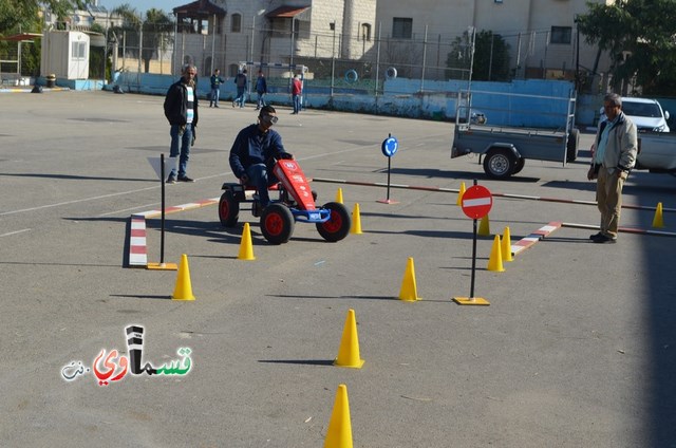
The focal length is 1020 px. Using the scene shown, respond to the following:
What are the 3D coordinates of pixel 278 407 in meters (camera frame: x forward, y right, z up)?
(6.38, -0.37, -1.14)

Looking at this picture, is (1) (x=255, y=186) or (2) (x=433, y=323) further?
(1) (x=255, y=186)

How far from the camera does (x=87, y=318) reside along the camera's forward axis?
27.0 ft

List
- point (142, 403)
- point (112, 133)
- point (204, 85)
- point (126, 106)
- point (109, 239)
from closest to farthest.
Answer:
point (142, 403), point (109, 239), point (112, 133), point (126, 106), point (204, 85)

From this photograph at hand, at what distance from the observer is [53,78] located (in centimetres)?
5356

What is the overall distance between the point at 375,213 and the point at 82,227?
4.67m

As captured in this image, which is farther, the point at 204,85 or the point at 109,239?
the point at 204,85

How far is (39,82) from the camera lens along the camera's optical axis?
54.1 metres

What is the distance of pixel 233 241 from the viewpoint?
40.4 ft

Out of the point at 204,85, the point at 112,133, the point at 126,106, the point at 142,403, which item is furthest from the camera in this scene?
the point at 204,85

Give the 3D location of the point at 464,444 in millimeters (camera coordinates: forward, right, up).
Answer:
(5930, 733, -1278)

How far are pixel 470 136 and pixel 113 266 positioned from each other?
525 inches

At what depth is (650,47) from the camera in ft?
168

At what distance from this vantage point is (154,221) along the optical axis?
13.4m

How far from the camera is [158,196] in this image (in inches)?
633

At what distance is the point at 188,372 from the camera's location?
6984 millimetres

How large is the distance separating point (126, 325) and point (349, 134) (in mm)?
25618

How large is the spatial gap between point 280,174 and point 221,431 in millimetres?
6923

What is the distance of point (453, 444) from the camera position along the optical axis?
5.92 metres

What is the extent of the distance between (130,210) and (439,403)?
8515 millimetres

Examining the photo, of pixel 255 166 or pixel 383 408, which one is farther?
pixel 255 166

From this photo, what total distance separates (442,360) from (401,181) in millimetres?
13025

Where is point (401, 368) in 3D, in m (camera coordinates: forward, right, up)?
(7.38, 0.46, -1.04)
